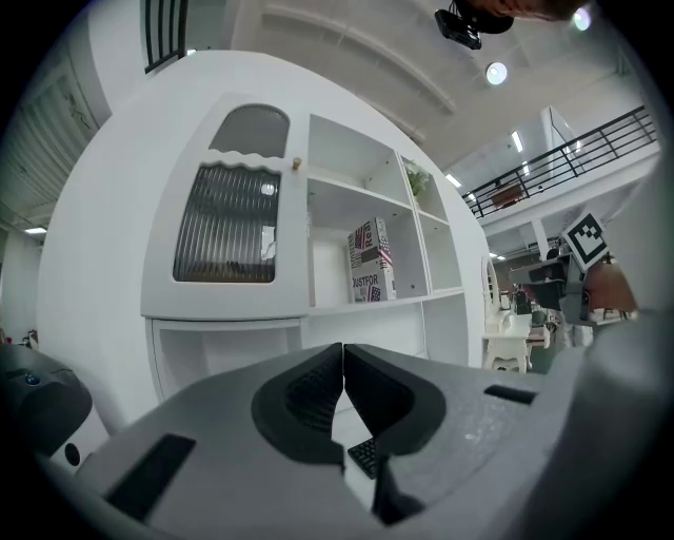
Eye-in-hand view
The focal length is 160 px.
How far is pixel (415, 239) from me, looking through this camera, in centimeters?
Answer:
51.2 cm
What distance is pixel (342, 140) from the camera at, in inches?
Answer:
21.0 in
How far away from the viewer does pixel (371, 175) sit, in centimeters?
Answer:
72.4 cm
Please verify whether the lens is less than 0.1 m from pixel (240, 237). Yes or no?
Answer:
no
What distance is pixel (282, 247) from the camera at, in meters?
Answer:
0.279 m
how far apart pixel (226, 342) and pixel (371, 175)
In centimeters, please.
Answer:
90.5 cm
